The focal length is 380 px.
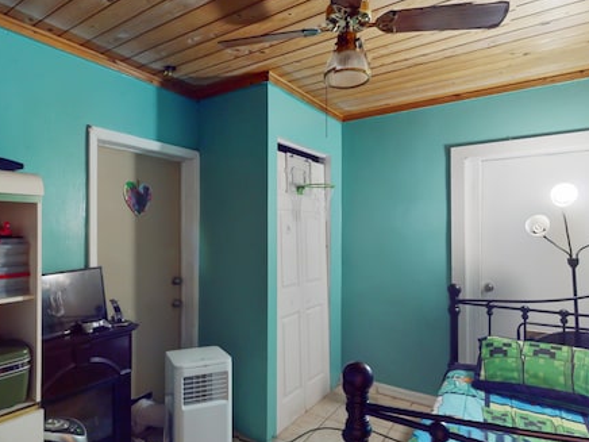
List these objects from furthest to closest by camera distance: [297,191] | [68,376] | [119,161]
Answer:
1. [297,191]
2. [119,161]
3. [68,376]

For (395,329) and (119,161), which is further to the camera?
(395,329)

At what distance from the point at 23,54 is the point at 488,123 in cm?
301

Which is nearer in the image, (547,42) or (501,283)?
(547,42)

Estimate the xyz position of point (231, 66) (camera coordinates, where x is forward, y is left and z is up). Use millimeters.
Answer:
(2469, 408, 1000)

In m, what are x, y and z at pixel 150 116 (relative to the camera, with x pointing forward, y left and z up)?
(2.57, 0.98, 0.70)

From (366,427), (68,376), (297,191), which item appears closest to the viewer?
(366,427)

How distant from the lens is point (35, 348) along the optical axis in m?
1.62

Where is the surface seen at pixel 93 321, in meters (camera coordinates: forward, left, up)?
(2.08, 1.12, -0.56)

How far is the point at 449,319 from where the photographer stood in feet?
9.64

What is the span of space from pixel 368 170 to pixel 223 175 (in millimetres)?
1344

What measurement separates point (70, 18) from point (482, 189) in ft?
9.40

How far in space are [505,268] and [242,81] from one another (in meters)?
2.35

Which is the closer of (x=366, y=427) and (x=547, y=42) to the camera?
(x=366, y=427)

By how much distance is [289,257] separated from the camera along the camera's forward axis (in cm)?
281

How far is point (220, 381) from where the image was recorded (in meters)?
2.16

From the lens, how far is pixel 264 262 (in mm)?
2518

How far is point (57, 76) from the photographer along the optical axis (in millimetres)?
2096

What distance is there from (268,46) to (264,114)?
46 centimetres

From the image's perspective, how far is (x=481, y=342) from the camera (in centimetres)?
246

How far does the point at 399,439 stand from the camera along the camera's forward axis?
2.52 m

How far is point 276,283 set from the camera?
2.60 m

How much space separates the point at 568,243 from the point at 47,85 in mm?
3389
